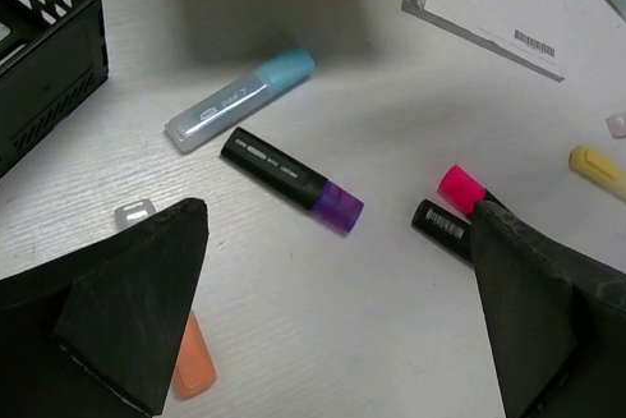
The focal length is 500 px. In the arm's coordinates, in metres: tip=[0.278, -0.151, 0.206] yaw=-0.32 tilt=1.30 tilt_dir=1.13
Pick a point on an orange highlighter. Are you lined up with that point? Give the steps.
Orange highlighter: pixel (189, 356)
Where the gripper would land if it went straight down: (222, 288)
Gap right in the picture ~ -0.016 m
Gap up in the picture ~ -0.040 m
Picture right, in the arm's axes = (cos(yaw), sin(yaw)) = (cos(-0.32), sin(-0.32)) = (0.949, -0.315)
Picture up, in the arm's axes = (-sin(yaw), cos(yaw)) = (0.315, 0.949)
Move = gap right * picture right + gap up * picture up = -0.016 * (0.949, -0.315) + (-0.040) * (0.315, 0.949) = (-0.028, -0.033) m
Goal = tip + move = (0.278, -0.151) + (-0.028, -0.033) = (0.250, -0.184) m
Distance to move = sqrt((-0.028)**2 + (-0.033)**2) = 0.043 m
Lined up (within 0.02 m)? 0.043 >= 0.02, so no
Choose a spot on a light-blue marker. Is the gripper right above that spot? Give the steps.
Light-blue marker: pixel (239, 100)
Where the gripper would land if it went straight down: (222, 288)
Gap right in the picture ~ -0.005 m (measured parallel to the ground, though from here the point appears right of the landing spot)
Gap up in the picture ~ 0.125 m
Picture right, in the arm's axes = (cos(yaw), sin(yaw)) = (cos(-0.32), sin(-0.32)) = (0.949, -0.315)
Picture up, in the arm's axes = (-sin(yaw), cos(yaw)) = (0.315, 0.949)
Move = gap right * picture right + gap up * picture up = -0.005 * (0.949, -0.315) + 0.125 * (0.315, 0.949) = (0.035, 0.120) m
Goal = tip + move = (0.278, -0.151) + (0.035, 0.120) = (0.313, -0.031) m
Distance to move = sqrt(0.035**2 + 0.120**2) = 0.125 m
Lined up (within 0.02 m)? 0.125 >= 0.02, so no
